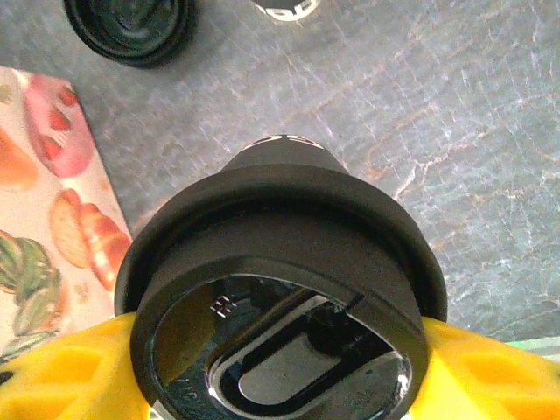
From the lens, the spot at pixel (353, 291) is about 6.5cm away.
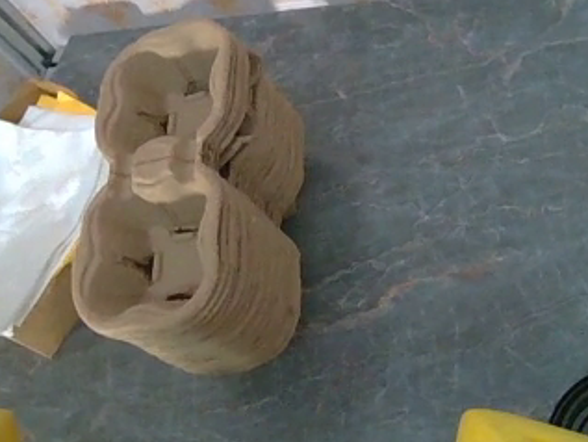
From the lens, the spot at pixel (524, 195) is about 50.6cm away.
